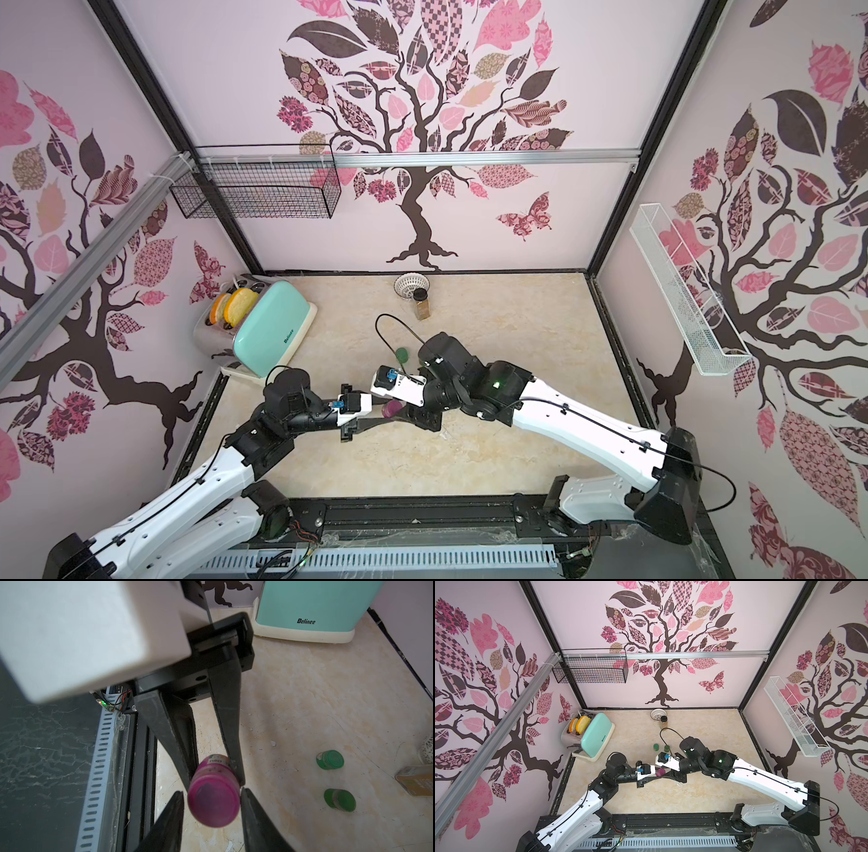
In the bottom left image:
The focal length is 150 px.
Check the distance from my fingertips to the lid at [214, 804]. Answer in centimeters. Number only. 0.3
